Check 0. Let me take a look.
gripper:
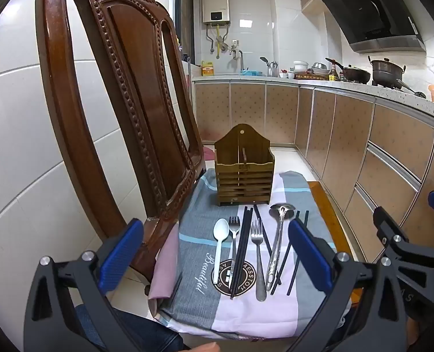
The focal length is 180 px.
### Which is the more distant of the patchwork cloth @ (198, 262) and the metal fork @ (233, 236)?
The metal fork, by depth.

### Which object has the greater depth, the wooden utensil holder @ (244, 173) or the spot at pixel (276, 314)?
The wooden utensil holder @ (244, 173).

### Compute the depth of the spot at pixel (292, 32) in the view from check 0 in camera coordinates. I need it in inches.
56.3 inches from the camera.

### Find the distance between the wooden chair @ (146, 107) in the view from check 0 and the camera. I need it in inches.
Somewhere near 11.1 inches.

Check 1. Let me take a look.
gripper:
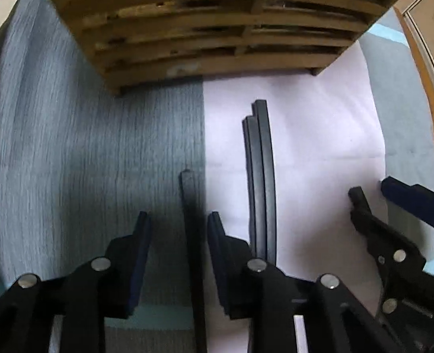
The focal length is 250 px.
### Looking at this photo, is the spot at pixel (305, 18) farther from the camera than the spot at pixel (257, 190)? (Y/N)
N

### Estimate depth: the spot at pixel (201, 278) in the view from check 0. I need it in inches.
It's about 11.2 inches away.

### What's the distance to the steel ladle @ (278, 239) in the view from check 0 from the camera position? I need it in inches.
13.9 inches, roughly.

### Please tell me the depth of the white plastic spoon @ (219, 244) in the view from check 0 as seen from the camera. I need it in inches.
Estimated at 14.0 inches.

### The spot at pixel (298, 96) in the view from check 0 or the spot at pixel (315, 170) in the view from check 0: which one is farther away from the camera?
That's the spot at pixel (298, 96) in the view from check 0.

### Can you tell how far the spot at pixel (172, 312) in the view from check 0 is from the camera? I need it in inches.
8.7 inches, roughly.

